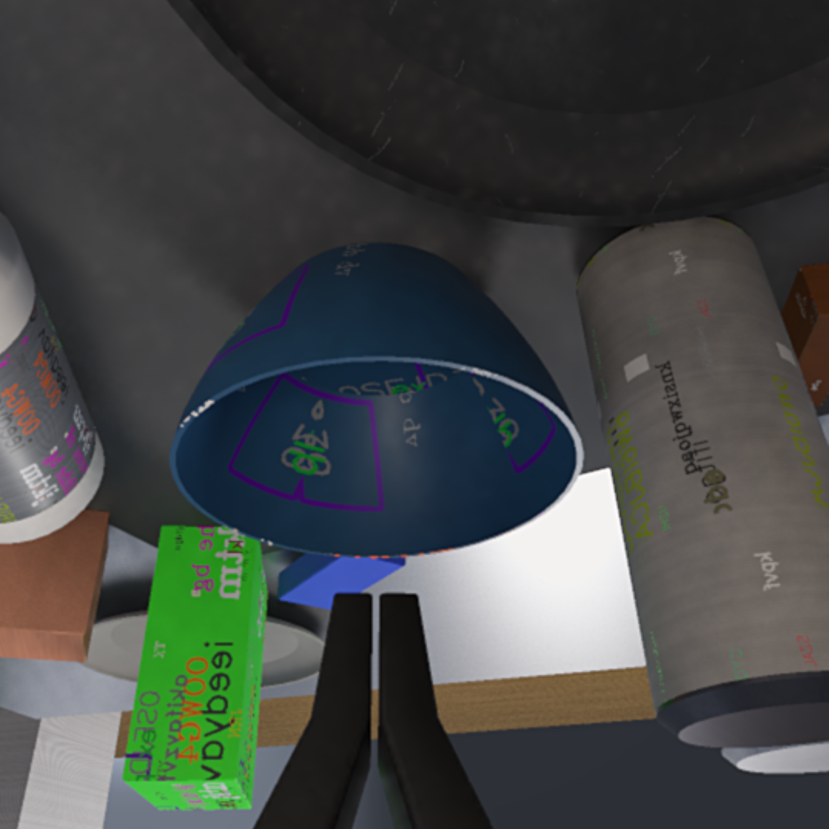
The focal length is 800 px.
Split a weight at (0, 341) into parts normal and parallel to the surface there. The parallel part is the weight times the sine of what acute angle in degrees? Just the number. 61
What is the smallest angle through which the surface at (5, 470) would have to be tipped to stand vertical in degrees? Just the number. 62
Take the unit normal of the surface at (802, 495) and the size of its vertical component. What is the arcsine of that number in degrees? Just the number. 0
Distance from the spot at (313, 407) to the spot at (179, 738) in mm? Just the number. 164
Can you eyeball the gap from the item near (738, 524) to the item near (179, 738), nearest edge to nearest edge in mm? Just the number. 208
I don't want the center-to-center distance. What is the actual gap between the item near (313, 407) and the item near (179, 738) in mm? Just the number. 113
